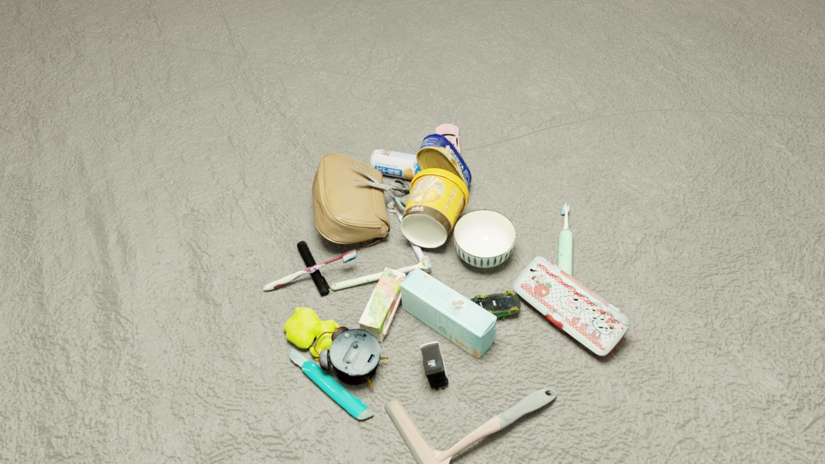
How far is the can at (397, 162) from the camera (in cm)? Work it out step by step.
Edges: (369, 161), (419, 169)
True size across the view ≈ 10.8 cm
Apparent size = sqrt((419 - 369)^2 + (169 - 161)^2) = 51 px
Focal length ≈ 590 px
Depth = focal length * true size / apparent size = 590 * 10.8 / 51 = 124.9 cm
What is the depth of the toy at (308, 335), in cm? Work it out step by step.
Edges: (287, 319), (330, 346)
True size across the view ≈ 8.8 cm
Apparent size = sqrt((330 - 287)^2 + (346 - 319)^2) = 51 px
Depth = focal length * true size / apparent size = 590 * 8.8 / 51 = 101.8 cm
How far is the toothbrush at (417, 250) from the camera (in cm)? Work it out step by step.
Edges: (394, 200), (406, 272)
True size across the view ≈ 14.4 cm
Apparent size = sqrt((406 - 394)^2 + (272 - 200)^2) = 73 px
Depth = focal length * true size / apparent size = 590 * 14.4 / 73 = 116.4 cm
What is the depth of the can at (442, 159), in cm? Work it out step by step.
Edges: (416, 154), (471, 177)
True size across the view ≈ 12.1 cm
Apparent size = sqrt((471 - 416)^2 + (177 - 154)^2) = 60 px
Depth = focal length * true size / apparent size = 590 * 12.1 / 60 = 119.0 cm
